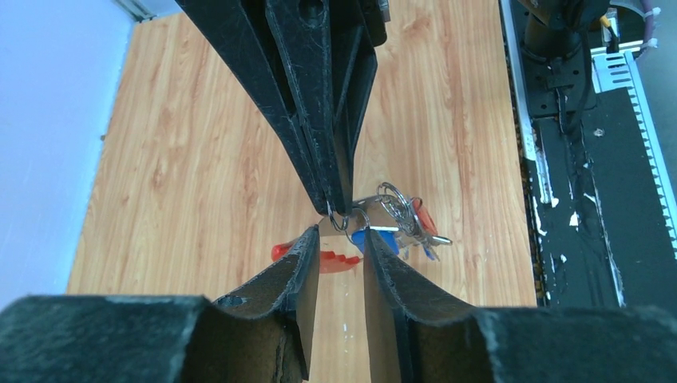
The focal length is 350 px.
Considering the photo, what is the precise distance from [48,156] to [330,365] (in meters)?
0.59

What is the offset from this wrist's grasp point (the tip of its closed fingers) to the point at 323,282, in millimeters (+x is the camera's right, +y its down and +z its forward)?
(-25, 95, 291)

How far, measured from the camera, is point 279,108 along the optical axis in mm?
125

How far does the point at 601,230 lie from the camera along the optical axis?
36.2cm

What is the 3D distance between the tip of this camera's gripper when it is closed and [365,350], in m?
0.30

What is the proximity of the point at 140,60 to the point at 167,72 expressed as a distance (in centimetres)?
9.2

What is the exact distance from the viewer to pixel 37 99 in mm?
575

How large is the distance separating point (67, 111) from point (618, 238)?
85.2cm

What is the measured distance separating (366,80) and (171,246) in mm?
483

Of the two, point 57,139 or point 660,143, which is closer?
point 660,143

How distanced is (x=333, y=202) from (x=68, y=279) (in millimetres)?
657

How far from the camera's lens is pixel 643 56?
0.40 m

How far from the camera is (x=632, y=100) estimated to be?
0.39 m

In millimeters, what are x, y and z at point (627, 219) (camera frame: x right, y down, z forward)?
(295, 25, 355)

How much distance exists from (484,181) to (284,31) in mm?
360

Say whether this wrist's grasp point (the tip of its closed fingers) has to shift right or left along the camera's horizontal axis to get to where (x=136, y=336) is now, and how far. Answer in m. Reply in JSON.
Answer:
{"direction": "left", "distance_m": 0.018}

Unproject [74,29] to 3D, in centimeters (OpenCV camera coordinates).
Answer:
(-50.8, -31.0, 64.2)

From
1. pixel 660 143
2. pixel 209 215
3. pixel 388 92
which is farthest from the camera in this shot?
pixel 209 215

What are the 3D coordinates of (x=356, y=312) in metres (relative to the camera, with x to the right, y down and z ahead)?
(0.014, 0.142, 0.417)

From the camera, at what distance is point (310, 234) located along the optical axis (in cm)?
13.3

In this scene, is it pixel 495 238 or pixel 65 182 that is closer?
pixel 495 238

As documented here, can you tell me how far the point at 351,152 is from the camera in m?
0.15

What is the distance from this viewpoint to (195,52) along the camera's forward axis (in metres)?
0.65

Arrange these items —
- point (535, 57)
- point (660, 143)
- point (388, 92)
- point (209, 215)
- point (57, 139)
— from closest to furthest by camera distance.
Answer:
point (660, 143)
point (535, 57)
point (388, 92)
point (209, 215)
point (57, 139)

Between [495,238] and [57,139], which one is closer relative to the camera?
[495,238]

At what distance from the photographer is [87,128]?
2.140 ft

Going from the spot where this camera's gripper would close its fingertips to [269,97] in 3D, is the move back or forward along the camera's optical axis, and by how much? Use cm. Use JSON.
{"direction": "back", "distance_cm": 2.6}
